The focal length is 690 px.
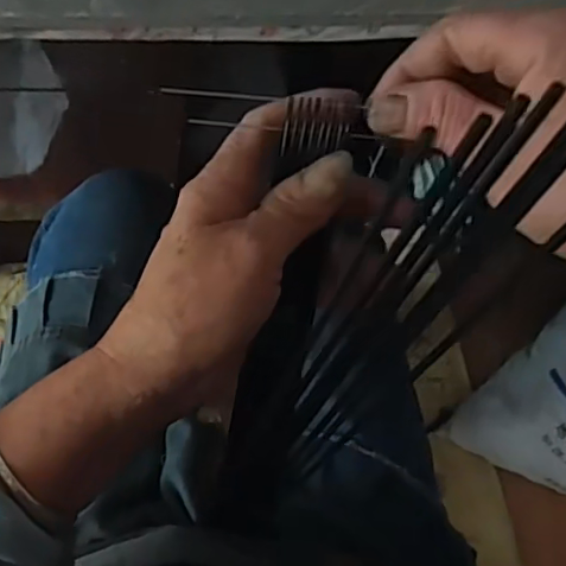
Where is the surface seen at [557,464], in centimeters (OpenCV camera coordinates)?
(38.9, 27.1, 105.2)

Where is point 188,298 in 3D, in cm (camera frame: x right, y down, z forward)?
(-3.6, 0.7, 25.0)

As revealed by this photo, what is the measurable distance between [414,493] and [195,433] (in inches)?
5.96

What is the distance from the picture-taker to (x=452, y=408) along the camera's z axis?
3.829ft

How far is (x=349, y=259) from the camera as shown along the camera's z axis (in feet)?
1.626

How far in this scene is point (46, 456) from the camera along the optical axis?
0.241 metres

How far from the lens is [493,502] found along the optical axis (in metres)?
1.117

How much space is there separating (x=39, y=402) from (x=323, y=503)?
0.271 meters

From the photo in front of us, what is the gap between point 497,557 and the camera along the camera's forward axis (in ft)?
3.641

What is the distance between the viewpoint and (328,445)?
1.561 feet

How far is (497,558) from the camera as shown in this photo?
3.639 feet

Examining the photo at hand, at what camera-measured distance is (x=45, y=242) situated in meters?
0.548

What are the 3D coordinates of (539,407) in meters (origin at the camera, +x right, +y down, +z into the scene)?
(0.360, 0.187, 1.048)

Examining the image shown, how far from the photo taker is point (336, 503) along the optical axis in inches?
18.27
